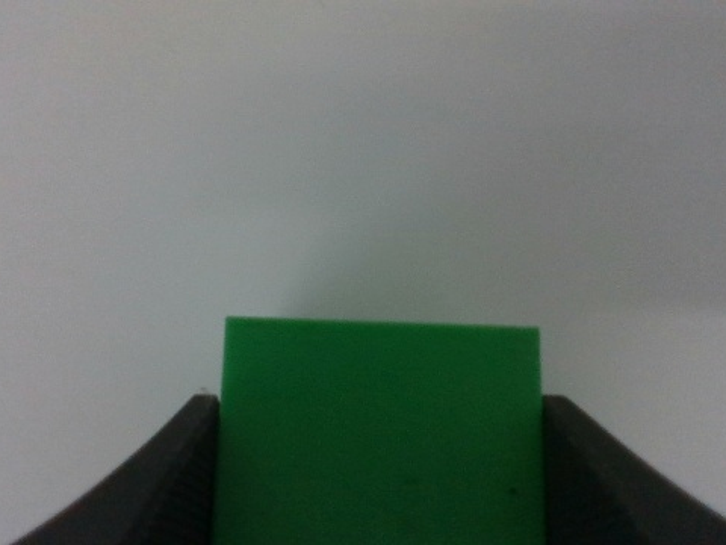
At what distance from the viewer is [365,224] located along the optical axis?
0.164 metres

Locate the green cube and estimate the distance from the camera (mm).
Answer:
(378, 432), 112 mm

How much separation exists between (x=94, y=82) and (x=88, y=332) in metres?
0.060

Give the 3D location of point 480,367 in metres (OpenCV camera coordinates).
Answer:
(0.020, 0.016, 0.115)

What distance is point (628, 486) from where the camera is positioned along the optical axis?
8.8 centimetres

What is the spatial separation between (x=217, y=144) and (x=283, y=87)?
0.022m

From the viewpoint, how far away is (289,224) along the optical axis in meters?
0.162

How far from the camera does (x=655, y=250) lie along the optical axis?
0.554ft

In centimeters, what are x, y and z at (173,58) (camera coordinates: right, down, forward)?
(-4.6, -5.2, 16.5)

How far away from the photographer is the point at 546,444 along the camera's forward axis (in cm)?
10.8

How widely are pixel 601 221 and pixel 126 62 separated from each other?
0.397ft

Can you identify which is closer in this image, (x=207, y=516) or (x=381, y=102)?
(x=207, y=516)

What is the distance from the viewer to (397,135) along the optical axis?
0.548 ft

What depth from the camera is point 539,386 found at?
120 mm

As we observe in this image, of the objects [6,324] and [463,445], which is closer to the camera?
[463,445]

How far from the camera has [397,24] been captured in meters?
0.170

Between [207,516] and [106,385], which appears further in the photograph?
[106,385]
